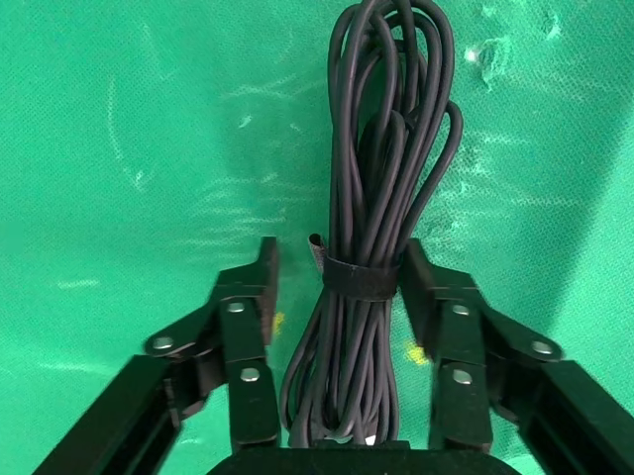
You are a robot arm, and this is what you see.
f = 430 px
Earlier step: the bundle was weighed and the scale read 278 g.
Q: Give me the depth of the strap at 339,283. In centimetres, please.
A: 15.3
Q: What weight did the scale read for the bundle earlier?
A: 278 g
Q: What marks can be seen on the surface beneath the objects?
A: It has pale scuffs, creases and a couple of small yellow marks.
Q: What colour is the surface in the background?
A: Green
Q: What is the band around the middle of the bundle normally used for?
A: Keeping cables bundled together
